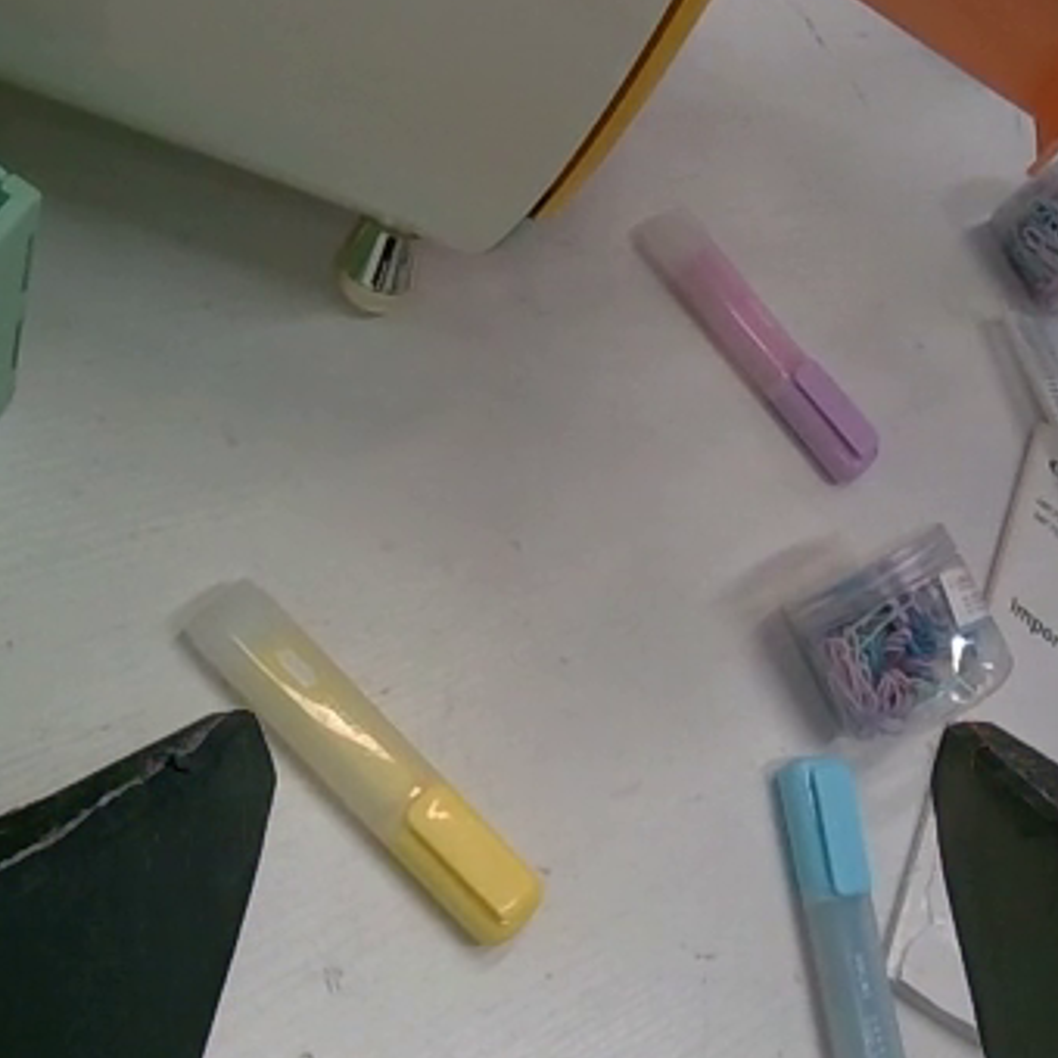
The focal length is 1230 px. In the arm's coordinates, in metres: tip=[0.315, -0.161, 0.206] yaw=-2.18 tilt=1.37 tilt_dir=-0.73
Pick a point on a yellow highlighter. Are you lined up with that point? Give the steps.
Yellow highlighter: at (359, 801)
Spot straight below the gripper: (241, 969)
Offset right in the picture: about 0.022 m
Offset up in the picture: about 0.043 m
Picture right, in the arm's axes = (cos(yaw), sin(yaw)) = (cos(-2.18), sin(-2.18)) = (-0.572, -0.820)
Picture up, in the arm's axes = (-sin(yaw), cos(yaw)) = (0.820, -0.572)
Move = offset right * picture right + offset up * picture up = 0.022 * (-0.572, -0.820) + 0.043 * (0.820, -0.572) = (0.023, -0.043) m
New position = tip + move = (0.315, -0.161) + (0.023, -0.043) = (0.338, -0.204) m
Distance to move = sqrt(0.023^2 + (-0.043)^2) = 0.049 m
Lined up (within 0.02 m)? 0.049 >= 0.02, so no
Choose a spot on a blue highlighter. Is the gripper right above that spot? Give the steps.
Blue highlighter: at (847, 941)
Spot straight below the gripper: (241, 969)
Offset right in the picture: about 0.176 m
Offset up in the picture: about 0.022 m
Picture right, in the arm's axes = (cos(yaw), sin(yaw)) = (cos(-2.18), sin(-2.18)) = (-0.572, -0.820)
Picture up, in the arm's axes = (-sin(yaw), cos(yaw)) = (0.820, -0.572)
Move = offset right * picture right + offset up * picture up = 0.176 * (-0.572, -0.820) + 0.022 * (0.820, -0.572) = (-0.083, -0.157) m
New position = tip + move = (0.315, -0.161) + (-0.083, -0.157) = (0.232, -0.318) m
Distance to move = sqrt((-0.083)^2 + (-0.157)^2) = 0.178 m
Lined up (within 0.02 m)? 0.178 >= 0.02, so no
